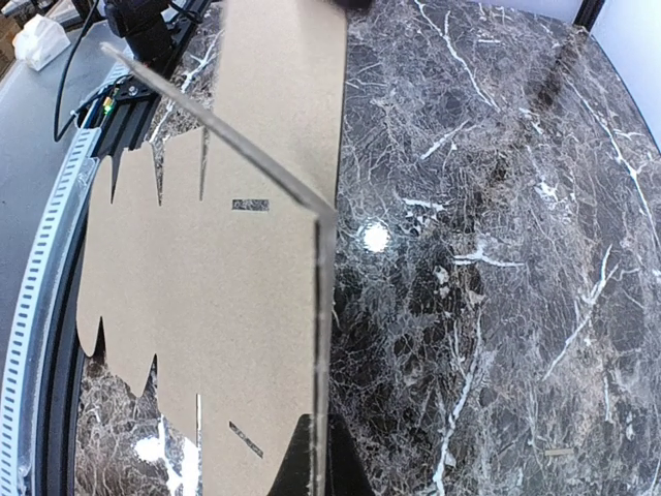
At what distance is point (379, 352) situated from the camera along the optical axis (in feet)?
0.895

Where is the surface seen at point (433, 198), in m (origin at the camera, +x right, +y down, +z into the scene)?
(0.107, -0.047, 0.323)

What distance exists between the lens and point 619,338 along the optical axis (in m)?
0.253

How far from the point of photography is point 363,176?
337 millimetres

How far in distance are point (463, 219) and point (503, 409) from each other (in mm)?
174

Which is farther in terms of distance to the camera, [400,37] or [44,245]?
[400,37]

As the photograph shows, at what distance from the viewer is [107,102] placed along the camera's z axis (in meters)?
0.421

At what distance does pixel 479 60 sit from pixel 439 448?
0.462 meters

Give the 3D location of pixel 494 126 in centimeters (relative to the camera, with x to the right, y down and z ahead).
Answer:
(19.8, -13.9, 35.5)

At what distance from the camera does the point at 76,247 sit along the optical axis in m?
0.328

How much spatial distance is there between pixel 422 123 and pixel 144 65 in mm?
397

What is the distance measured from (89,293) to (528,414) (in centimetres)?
42.2

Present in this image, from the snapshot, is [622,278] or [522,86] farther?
[522,86]

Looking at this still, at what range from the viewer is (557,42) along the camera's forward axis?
1.393 feet

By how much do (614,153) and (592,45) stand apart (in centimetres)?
27.6

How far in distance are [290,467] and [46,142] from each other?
0.561m

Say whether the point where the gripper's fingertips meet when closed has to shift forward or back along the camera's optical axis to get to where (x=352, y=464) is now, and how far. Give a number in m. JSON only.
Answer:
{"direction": "back", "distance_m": 0.027}

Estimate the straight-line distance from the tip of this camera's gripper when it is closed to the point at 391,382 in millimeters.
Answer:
186

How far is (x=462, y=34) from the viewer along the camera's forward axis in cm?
42.8

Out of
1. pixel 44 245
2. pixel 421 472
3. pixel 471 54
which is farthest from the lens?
pixel 471 54

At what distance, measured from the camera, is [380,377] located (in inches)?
10.42

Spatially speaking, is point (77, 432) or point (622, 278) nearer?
point (77, 432)

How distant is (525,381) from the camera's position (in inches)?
9.91

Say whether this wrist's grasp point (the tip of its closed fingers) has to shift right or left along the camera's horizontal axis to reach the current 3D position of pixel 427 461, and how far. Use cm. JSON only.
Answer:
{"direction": "right", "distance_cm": 8.3}

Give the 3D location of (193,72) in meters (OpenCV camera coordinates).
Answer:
(-0.174, -0.241, 0.423)

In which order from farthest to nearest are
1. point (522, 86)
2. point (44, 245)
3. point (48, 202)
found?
point (522, 86) → point (48, 202) → point (44, 245)

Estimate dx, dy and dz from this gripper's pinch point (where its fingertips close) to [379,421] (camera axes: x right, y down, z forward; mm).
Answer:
(45, 82, 158)
